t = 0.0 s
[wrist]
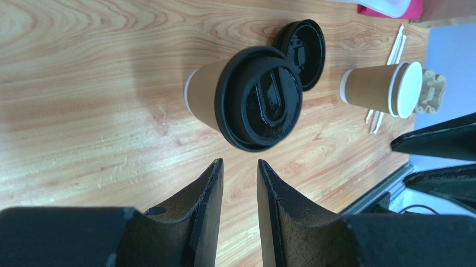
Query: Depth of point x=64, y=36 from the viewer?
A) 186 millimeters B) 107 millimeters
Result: A) 186 millimeters
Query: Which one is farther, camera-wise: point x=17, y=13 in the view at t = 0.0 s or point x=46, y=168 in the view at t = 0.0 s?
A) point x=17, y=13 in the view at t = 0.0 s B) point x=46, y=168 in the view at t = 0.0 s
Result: B) point x=46, y=168 in the view at t = 0.0 s
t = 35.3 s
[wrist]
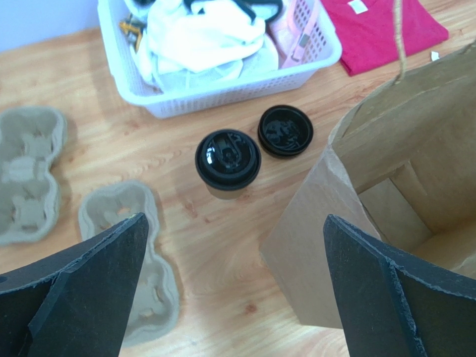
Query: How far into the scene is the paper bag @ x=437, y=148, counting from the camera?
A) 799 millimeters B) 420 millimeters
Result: B) 420 millimeters
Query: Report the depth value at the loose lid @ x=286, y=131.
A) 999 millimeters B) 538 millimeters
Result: B) 538 millimeters
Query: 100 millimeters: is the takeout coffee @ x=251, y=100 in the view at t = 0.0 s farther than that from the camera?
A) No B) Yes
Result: B) Yes
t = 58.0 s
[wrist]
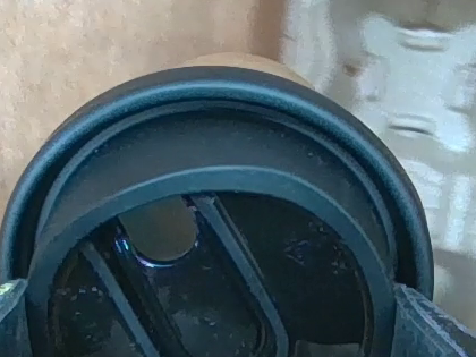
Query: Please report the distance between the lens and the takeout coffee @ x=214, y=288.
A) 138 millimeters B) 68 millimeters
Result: A) 138 millimeters
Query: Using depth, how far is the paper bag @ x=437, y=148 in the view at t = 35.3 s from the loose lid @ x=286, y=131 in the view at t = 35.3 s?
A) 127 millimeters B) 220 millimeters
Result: B) 220 millimeters
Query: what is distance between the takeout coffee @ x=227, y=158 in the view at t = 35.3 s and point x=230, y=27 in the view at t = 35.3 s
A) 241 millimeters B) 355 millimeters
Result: A) 241 millimeters
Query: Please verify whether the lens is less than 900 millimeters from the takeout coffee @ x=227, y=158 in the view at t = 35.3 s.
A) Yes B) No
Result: A) Yes
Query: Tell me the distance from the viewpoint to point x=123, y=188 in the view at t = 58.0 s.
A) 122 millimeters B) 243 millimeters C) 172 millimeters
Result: A) 122 millimeters
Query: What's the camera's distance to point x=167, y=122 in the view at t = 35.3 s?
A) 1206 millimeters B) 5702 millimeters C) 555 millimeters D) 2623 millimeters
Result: C) 555 millimeters
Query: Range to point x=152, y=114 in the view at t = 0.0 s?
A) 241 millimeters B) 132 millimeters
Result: A) 241 millimeters
